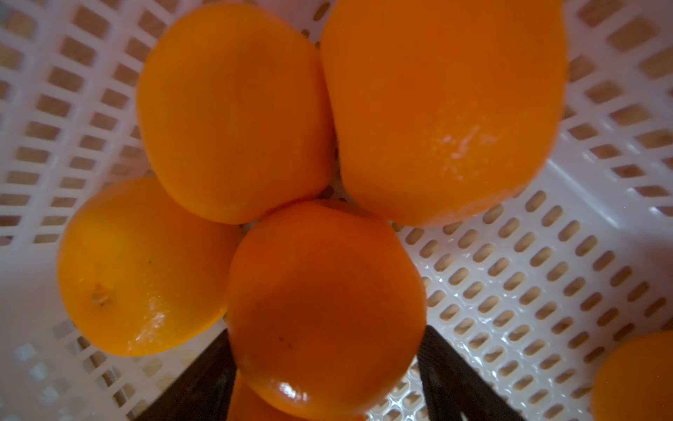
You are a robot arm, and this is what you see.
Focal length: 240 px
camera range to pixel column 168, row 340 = 10 cm.
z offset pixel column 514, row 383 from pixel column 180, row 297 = 3 cm.
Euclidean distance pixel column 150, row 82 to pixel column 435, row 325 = 16 cm.
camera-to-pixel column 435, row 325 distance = 13 cm.
